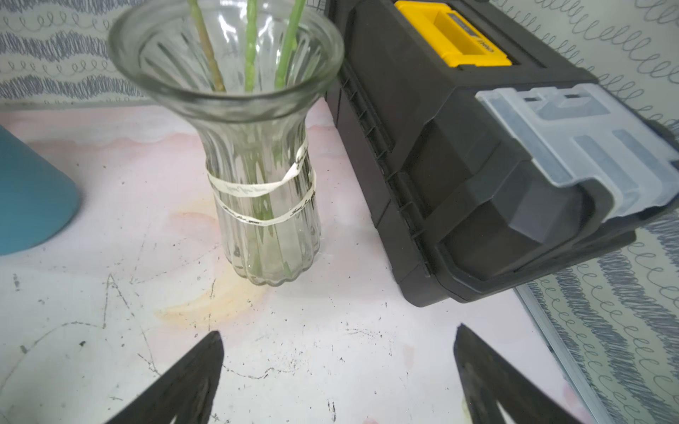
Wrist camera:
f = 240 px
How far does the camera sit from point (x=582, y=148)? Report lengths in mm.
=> 150
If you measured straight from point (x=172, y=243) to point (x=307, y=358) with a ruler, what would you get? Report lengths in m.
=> 0.190
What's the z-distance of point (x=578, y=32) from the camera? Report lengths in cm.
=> 25.8
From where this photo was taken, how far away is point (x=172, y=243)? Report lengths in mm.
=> 270
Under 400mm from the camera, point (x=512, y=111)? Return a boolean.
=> true
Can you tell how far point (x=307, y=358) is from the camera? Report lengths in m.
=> 0.230
